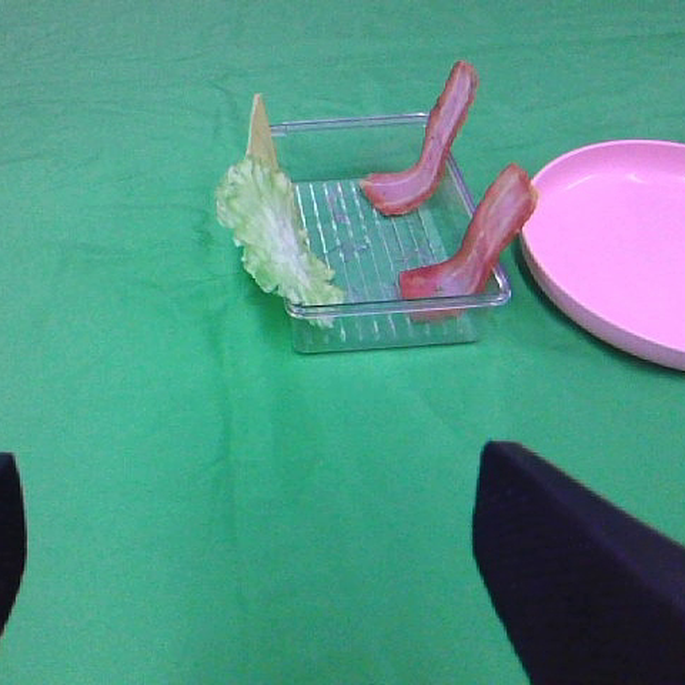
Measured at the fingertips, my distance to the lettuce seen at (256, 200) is 33 cm.
